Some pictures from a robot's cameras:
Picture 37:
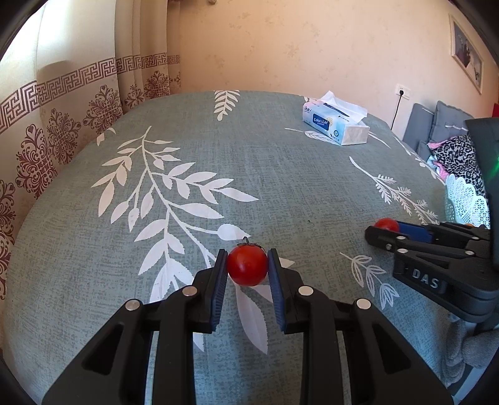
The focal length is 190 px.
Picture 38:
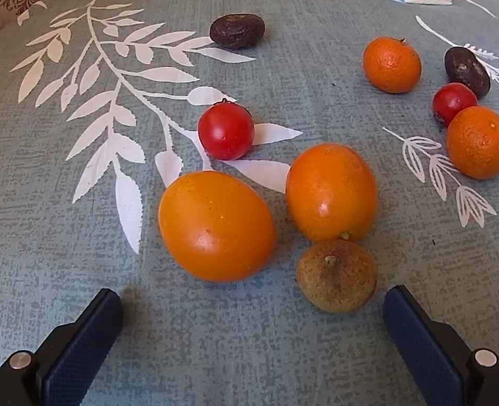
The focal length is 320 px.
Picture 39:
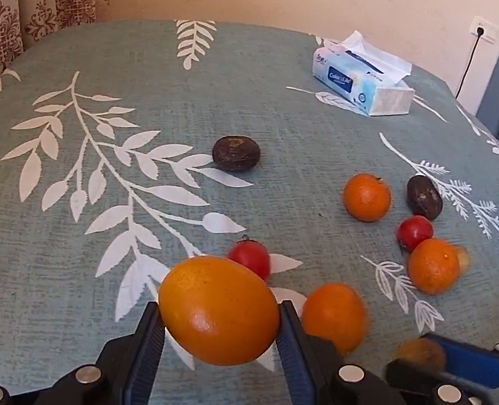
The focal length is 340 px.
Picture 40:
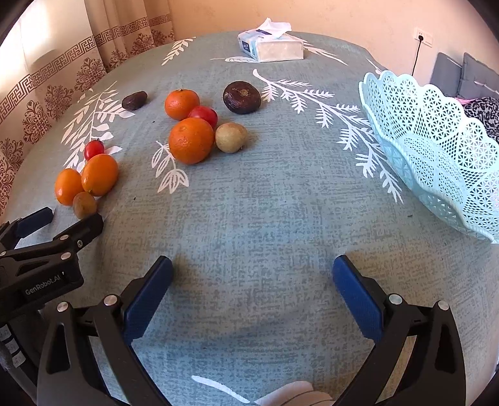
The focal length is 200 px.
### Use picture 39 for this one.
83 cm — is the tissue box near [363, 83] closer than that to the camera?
Yes

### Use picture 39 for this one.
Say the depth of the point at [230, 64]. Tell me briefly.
That's 43.0 cm.

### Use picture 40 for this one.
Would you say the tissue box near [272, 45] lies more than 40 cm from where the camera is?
No

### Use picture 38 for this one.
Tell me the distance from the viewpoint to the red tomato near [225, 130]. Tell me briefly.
Around 14.2 cm.

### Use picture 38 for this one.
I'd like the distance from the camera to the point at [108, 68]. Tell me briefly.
I'd say 20.7 cm.

